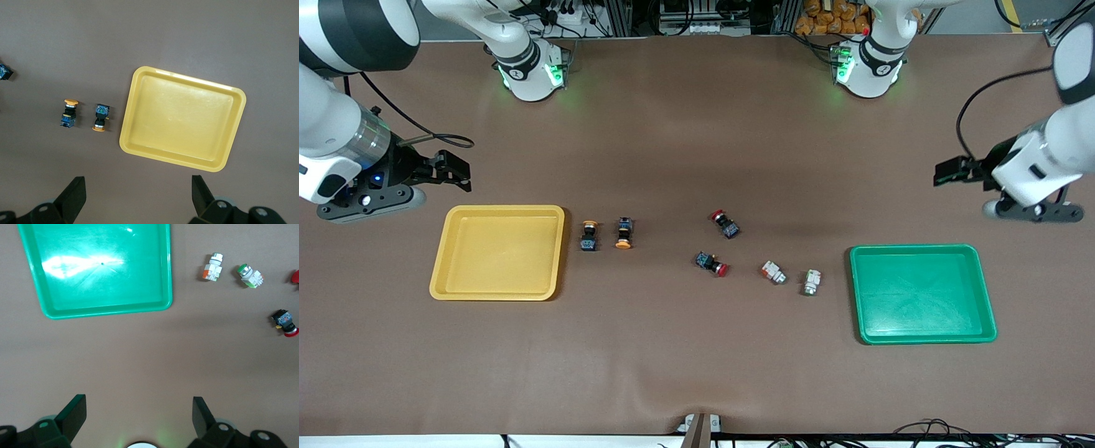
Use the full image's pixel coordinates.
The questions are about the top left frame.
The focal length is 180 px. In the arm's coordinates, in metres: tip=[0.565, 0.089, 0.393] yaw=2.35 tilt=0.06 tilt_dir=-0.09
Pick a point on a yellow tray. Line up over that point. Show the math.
Yellow tray: at (182, 116)
Going straight down, the gripper lands at: (151, 112)
Offset right in the picture ≈ 0.094 m
Offset up in the picture ≈ -0.014 m
Picture right, in the arm's axes = (cos(yaw), sin(yaw)) = (cos(2.35), sin(2.35)) = (-0.703, 0.711)
Picture up, in the arm's axes = (-sin(yaw), cos(yaw)) = (-0.711, -0.703)
Move = offset right × picture right + offset up × picture up = 0.094 × (-0.703, 0.711) + (-0.014) × (-0.711, -0.703) = (-0.056, 0.077) m
Goal = tip + move = (0.565, 0.089) + (-0.056, 0.077) = (0.509, 0.166) m
Distance to move = √((-0.056)² + 0.077²) = 0.095 m
Lined up already (within 0.02 m)? 0.095 ≥ 0.02, so no
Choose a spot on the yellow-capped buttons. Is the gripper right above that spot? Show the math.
Yellow-capped buttons: at (70, 114)
Going straight down, the gripper lands at: (151, 112)
Offset right in the picture ≈ -0.239 m
Offset up in the picture ≈ 0.001 m
Picture right, in the arm's axes = (cos(yaw), sin(yaw)) = (cos(2.35), sin(2.35)) = (-0.703, 0.711)
Picture up, in the arm's axes = (-sin(yaw), cos(yaw)) = (-0.711, -0.703)
Move = offset right × picture right + offset up × picture up = -0.239 × (-0.703, 0.711) + 0.001 × (-0.711, -0.703) = (0.167, -0.171) m
Goal = tip + move = (0.565, 0.089) + (0.167, -0.171) = (0.732, -0.082) m
Distance to move = √(0.167² + (-0.171)²) = 0.239 m
Lined up (within 0.02 m)? 0.239 ≥ 0.02, so no
